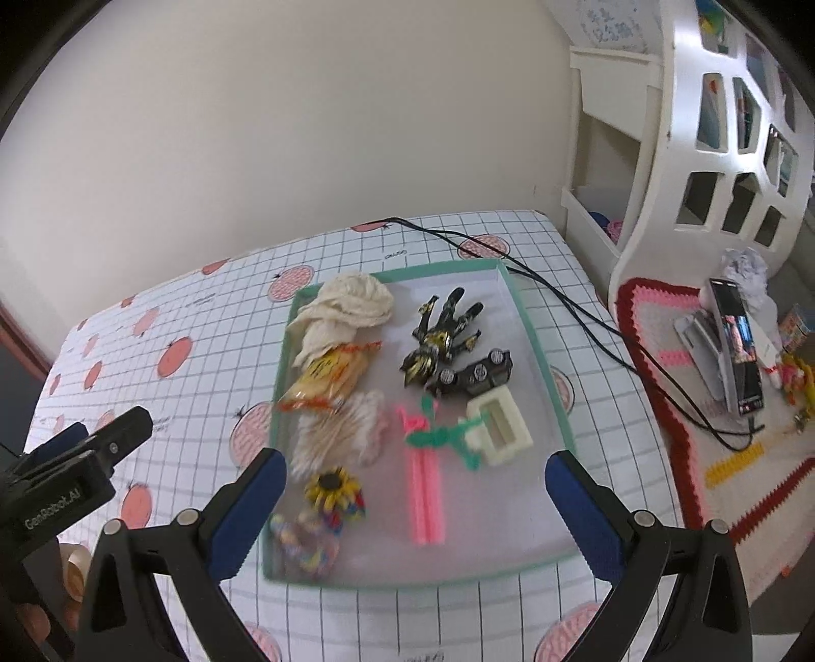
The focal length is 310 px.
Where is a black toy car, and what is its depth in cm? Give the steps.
Pixel: (488, 373)
Edge pixels: (431, 393), (512, 361)
Span in pixels = √((512 - 431)² + (393 - 361)²) = 87 px
True span ≈ 6.8 cm
Depth = focal length × true span / span in pixels = 310 × 6.8 / 87 = 24.2 cm
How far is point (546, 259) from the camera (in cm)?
35.6
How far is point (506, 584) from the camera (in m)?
0.171
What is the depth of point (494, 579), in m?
0.174
